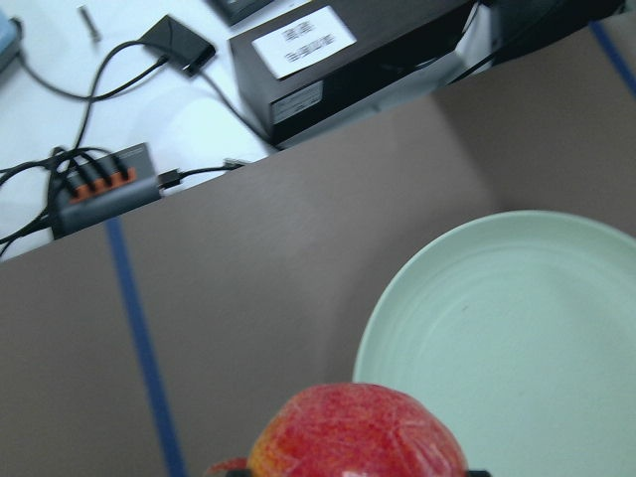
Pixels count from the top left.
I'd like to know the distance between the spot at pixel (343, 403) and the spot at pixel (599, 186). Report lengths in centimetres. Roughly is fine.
About 29 cm
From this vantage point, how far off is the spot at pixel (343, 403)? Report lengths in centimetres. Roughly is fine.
About 14 cm
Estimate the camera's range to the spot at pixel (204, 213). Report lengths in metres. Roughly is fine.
About 0.32 m
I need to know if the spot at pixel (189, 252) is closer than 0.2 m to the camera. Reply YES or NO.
NO
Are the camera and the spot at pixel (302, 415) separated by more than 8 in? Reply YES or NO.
NO
